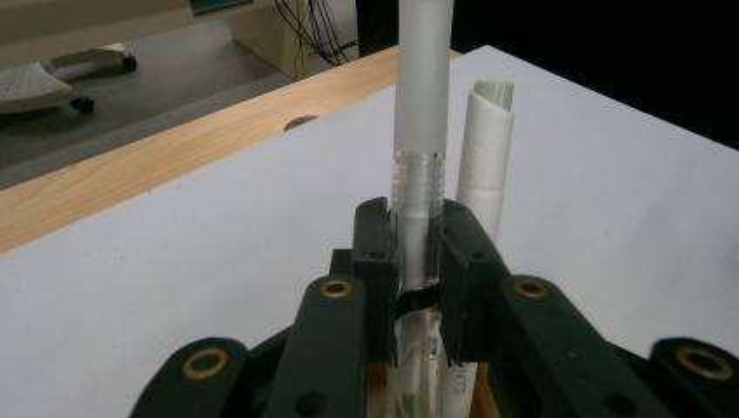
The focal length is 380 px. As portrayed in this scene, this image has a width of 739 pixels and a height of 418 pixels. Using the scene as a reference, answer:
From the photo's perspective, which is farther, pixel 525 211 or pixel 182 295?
pixel 525 211

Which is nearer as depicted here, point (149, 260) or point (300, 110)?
point (149, 260)

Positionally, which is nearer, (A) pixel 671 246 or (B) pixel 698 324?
(B) pixel 698 324

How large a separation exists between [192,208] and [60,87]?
1.49m

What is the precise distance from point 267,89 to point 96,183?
53.46 inches

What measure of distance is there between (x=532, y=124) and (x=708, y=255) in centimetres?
16.4

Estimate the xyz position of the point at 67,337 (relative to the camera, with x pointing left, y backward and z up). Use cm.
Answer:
(15.4, -19.1, -6.6)

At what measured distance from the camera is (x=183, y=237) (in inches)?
9.36

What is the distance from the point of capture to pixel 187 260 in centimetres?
22.6

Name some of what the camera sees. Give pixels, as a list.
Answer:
- white pen (483, 148)
- frosted clear pen (420, 129)

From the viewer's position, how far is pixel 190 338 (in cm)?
19.3

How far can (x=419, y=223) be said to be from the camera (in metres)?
0.09

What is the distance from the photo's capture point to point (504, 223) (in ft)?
0.84

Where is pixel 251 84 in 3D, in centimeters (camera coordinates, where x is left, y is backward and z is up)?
(48.7, -157.6, 51.9)

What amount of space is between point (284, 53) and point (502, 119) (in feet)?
5.50

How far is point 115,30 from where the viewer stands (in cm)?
108.8

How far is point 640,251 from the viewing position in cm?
24.5

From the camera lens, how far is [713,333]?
0.21 meters
